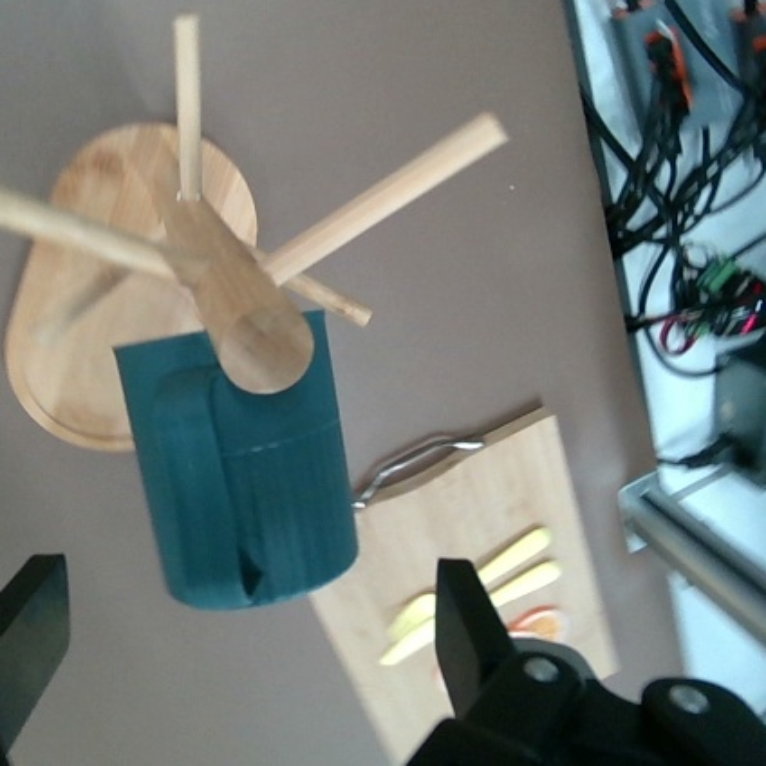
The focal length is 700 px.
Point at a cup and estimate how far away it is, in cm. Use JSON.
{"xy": [242, 468], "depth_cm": 21.5}
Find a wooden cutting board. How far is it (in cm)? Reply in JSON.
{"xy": [479, 499], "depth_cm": 57.2}
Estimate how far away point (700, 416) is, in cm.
63.7
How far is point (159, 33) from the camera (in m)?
0.407
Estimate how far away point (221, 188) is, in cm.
43.7
